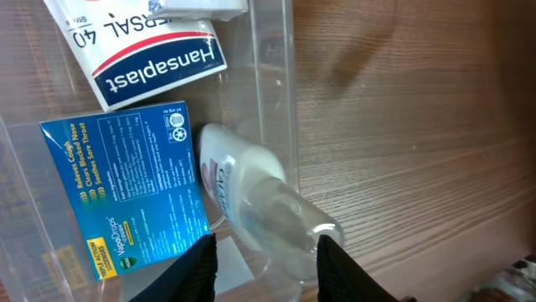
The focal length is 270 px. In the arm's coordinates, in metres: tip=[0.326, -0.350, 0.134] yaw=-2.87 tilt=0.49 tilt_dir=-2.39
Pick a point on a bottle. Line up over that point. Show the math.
Bottle: pixel (237, 168)
Where the gripper would land: (221, 192)
Gap right in the image ≈ 0.007 m
Gap up in the image ≈ 0.015 m
Image right, in the arm's axes = (cos(yaw), sin(yaw)) = (cos(-2.87), sin(-2.87)) = (-0.963, -0.268)
Image up, in the arm's axes = (-sin(yaw), cos(yaw)) = (0.268, -0.963)
Move = gap right * image right + gap up * image up = 0.007 * (-0.963, -0.268) + 0.015 * (0.268, -0.963) = (-0.003, -0.016) m
Target = tip + move = (0.326, -0.350) + (-0.003, -0.016) = (0.323, -0.366) m
Length of the move = sqrt((-0.003)^2 + (-0.016)^2) = 0.016 m
Lined up to begin with (within 0.02 m)? 0.016 < 0.02, so yes
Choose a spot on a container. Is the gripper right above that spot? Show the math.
Container: pixel (240, 97)
Where the gripper would land: (221, 192)
Gap right in the image ≈ 0.041 m
Gap up in the image ≈ 0.046 m
Image right, in the arm's axes = (cos(yaw), sin(yaw)) = (cos(-2.87), sin(-2.87)) = (-0.963, -0.268)
Image up, in the arm's axes = (-sin(yaw), cos(yaw)) = (0.268, -0.963)
Move = gap right * image right + gap up * image up = 0.041 * (-0.963, -0.268) + 0.046 * (0.268, -0.963) = (-0.027, -0.055) m
Target = tip + move = (0.326, -0.350) + (-0.027, -0.055) = (0.299, -0.405) m
Length of the move = sqrt((-0.027)^2 + (-0.055)^2) = 0.061 m
Lined up (within 0.02 m)? 0.061 >= 0.02, so no
